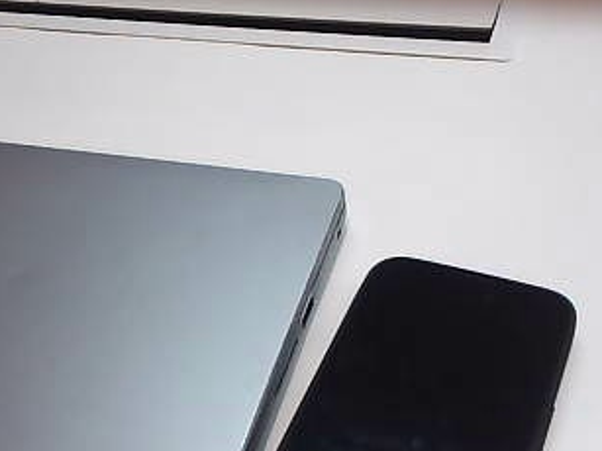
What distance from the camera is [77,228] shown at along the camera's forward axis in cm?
37.8

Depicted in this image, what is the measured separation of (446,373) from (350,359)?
35 millimetres

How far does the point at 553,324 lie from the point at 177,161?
20.0 centimetres

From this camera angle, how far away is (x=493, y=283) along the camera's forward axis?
0.340 m

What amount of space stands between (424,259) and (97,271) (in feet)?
0.440

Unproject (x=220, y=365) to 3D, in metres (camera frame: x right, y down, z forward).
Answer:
(-0.029, 0.050, 0.316)

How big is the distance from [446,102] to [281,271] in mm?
149

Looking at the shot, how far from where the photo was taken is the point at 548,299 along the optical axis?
0.332 meters

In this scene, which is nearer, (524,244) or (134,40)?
(524,244)

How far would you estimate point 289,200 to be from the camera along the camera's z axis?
1.233 ft

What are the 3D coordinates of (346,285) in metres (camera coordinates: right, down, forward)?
(0.018, 0.025, 0.364)

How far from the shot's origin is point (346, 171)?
41.5 cm

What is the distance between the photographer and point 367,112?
0.445m

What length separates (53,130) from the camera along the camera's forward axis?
467 mm

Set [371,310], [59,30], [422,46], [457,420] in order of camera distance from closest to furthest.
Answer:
[457,420] < [371,310] < [422,46] < [59,30]

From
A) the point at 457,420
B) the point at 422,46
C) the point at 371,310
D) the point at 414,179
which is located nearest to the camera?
the point at 457,420

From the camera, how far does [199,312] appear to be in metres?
0.336

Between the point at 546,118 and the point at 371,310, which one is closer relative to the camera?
the point at 371,310

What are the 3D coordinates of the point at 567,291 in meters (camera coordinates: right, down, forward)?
(0.104, 0.026, 0.348)

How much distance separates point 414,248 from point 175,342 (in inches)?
4.37

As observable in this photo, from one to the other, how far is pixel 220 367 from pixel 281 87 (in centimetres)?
19.9

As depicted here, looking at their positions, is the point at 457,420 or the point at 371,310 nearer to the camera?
the point at 457,420

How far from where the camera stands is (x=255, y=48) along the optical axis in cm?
50.1
